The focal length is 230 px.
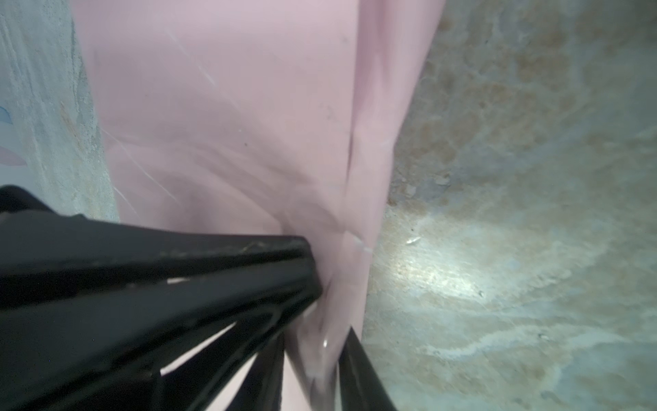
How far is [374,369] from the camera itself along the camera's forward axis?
0.072m

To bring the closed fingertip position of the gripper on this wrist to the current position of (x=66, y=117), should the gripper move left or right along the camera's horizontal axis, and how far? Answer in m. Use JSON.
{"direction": "left", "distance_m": 0.303}

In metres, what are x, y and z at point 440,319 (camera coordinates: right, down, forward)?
(0.080, 0.066, 0.142)

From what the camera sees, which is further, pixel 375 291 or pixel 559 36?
pixel 375 291

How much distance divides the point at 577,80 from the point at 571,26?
0.019m

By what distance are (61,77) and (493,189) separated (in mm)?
428

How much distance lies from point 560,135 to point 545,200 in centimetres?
2.6

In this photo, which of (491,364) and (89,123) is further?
(89,123)

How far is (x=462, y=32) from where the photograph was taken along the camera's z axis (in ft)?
0.334

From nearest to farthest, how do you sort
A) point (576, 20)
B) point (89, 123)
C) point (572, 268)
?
point (576, 20) → point (572, 268) → point (89, 123)

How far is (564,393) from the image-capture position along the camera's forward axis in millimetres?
123

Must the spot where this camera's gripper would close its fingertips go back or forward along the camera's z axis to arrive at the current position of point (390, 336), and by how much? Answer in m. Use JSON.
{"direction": "forward", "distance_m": 0.066}

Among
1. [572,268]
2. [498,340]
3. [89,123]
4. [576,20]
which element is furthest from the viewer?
[89,123]

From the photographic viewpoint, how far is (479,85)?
0.104 m

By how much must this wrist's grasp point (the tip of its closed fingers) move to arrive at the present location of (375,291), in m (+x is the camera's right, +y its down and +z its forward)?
(0.045, 0.004, 0.062)

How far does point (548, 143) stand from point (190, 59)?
0.487 ft

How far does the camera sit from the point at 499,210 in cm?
11.4

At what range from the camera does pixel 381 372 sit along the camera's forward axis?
6.7 centimetres

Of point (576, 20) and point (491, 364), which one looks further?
point (491, 364)

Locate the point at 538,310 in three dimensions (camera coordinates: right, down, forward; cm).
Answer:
(11.7, 5.0, 11.8)

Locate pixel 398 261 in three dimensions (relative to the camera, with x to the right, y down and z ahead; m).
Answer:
(0.054, 0.033, 0.144)

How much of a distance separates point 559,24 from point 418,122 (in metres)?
0.056

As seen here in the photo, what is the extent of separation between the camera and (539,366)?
125mm

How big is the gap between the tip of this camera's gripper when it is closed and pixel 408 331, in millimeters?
93

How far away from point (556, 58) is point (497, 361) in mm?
146

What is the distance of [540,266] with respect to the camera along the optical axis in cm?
11.2

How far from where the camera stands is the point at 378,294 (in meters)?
0.156
